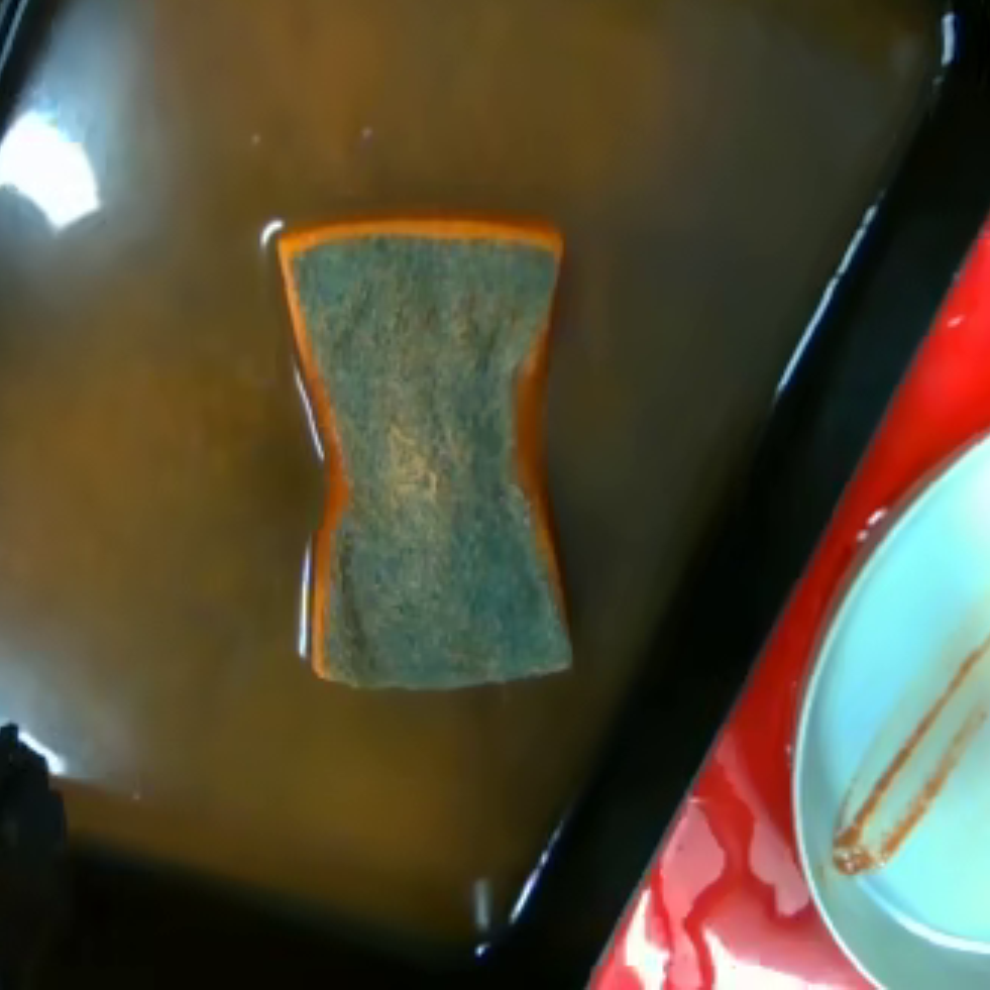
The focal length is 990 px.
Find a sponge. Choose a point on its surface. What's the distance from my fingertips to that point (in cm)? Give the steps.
Where the fingertips would meet: pixel (535, 795), depth: about 9.5 cm
Sponge: pixel (437, 446), depth: about 19.4 cm
Forward = object depth - fingertip depth = 19.4 - 9.5 = 9.9 cm
Right of the fingertips: about -2.0 cm
Down from the fingertips: about -3.4 cm
Straight-line distance = sqrt(forward^2 + right^2 + down^2) = sqrt(9.9^2 + (-2.0)^2 + (-3.4)^2) = 10.7 cm
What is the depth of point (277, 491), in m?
0.218
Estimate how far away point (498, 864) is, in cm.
24.6
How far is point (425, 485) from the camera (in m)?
0.196
